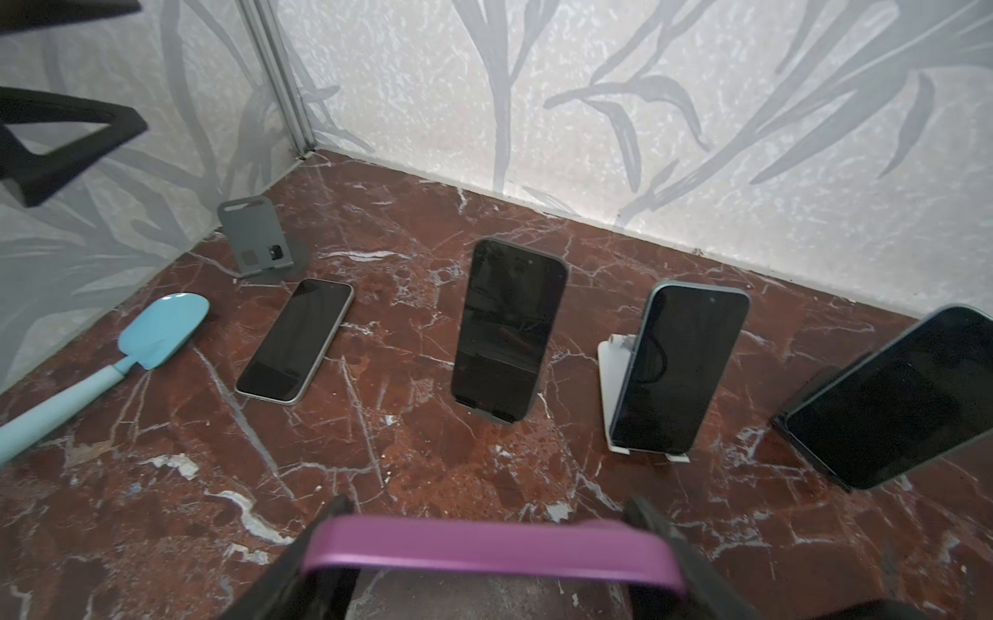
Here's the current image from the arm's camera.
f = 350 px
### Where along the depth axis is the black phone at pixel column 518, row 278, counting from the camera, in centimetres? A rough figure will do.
Roughly 26 centimetres from the viewpoint.

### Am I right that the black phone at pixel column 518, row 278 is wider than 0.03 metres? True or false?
true

